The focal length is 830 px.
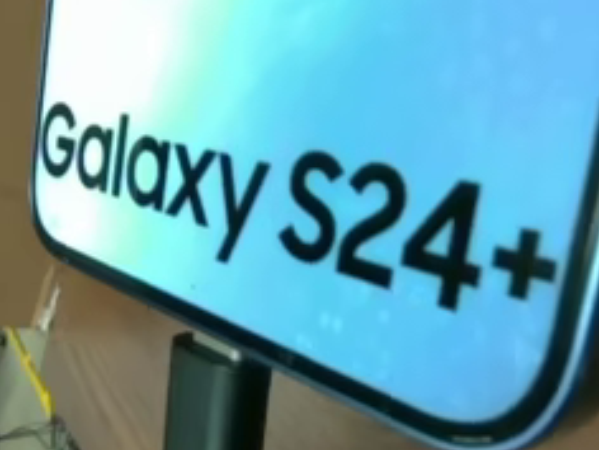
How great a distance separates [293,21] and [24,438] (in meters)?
3.161

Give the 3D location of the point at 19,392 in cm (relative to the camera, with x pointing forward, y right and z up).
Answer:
(302.5, -107.1, -63.8)

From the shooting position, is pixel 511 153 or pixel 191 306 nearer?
pixel 511 153

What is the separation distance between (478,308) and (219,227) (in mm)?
28

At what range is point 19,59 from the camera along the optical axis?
30.51 inches

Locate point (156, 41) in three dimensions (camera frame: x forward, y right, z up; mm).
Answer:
(85, -15, 19)

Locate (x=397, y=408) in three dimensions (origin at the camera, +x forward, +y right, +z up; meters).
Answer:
(0.062, 0.007, -0.014)

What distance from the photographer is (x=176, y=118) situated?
82mm

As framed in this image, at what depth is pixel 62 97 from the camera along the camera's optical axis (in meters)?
0.098

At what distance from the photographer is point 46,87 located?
3.99 inches

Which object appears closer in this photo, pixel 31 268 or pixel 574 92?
pixel 574 92

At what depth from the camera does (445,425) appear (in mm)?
59

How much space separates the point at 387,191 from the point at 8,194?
81.0 centimetres

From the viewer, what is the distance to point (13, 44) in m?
0.767

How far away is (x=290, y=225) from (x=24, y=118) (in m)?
0.783

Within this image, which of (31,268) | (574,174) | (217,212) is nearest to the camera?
(574,174)

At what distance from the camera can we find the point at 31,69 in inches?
30.88

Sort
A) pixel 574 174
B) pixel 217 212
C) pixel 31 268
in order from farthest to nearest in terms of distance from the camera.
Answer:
pixel 31 268 > pixel 217 212 > pixel 574 174

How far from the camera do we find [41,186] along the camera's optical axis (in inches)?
3.98

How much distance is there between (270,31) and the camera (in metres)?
0.073
